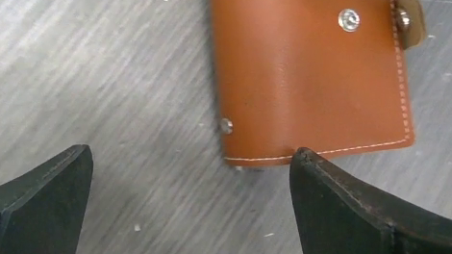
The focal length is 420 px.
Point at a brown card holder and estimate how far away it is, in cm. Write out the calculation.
Pixel: (309, 38)
Edge pixels: (213, 30), (398, 13)
Apparent size = √((398 - 213)² + (30 - 13)²) = 186 px
Physical size ≈ 7.4 cm
Distance from the camera = focal length · physical size / apparent size = 420 · 7.4 / 186 = 16.7 cm
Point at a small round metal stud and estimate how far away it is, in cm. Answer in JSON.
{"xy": [348, 16], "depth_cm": 16.0}
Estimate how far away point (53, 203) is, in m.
0.112
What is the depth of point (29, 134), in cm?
15.3
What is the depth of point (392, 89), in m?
0.165
